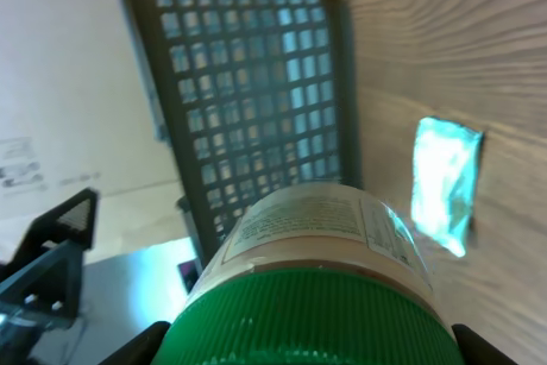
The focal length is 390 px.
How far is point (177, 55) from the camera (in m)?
0.431
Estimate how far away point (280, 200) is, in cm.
11.4
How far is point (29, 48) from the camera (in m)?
0.708
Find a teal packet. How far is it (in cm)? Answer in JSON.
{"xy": [446, 145], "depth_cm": 37.5}
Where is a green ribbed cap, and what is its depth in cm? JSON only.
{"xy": [303, 341], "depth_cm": 5.9}
